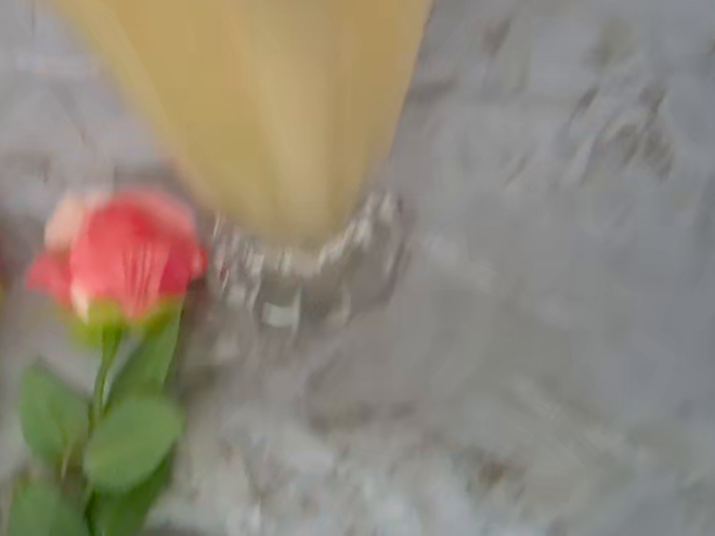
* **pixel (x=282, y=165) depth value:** 217 mm
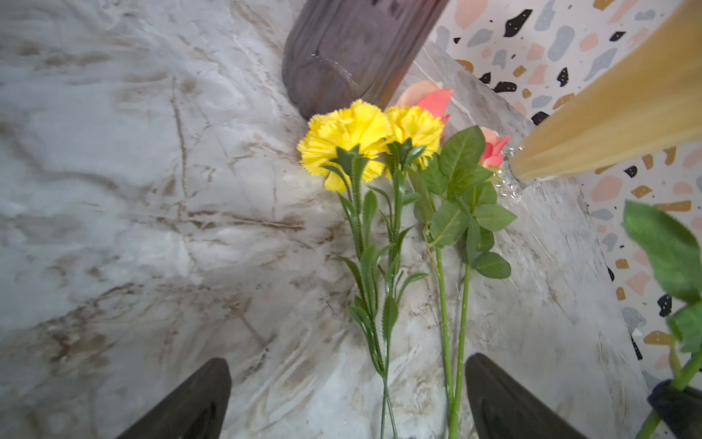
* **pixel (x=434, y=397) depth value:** 208 mm
